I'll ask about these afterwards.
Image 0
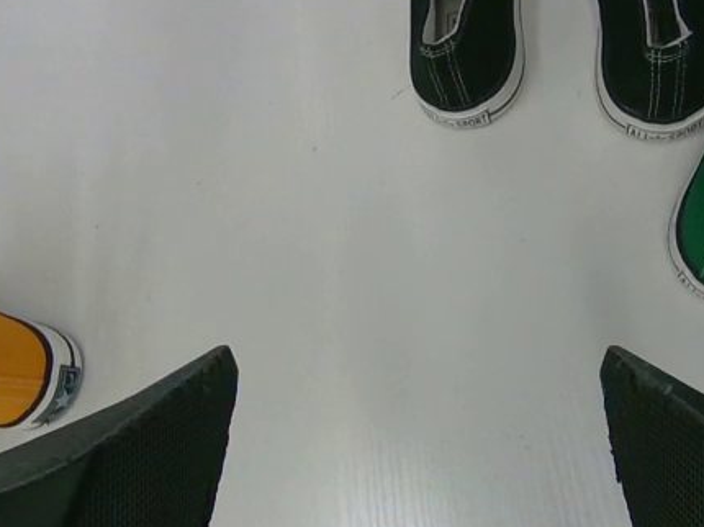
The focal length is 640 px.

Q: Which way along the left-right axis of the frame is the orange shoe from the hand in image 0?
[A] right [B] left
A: B
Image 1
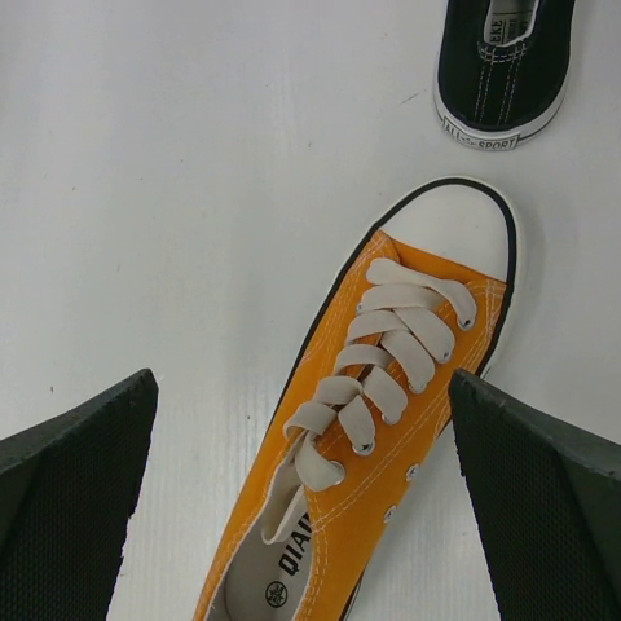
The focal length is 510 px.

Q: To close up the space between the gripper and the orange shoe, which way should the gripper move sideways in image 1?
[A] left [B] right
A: B
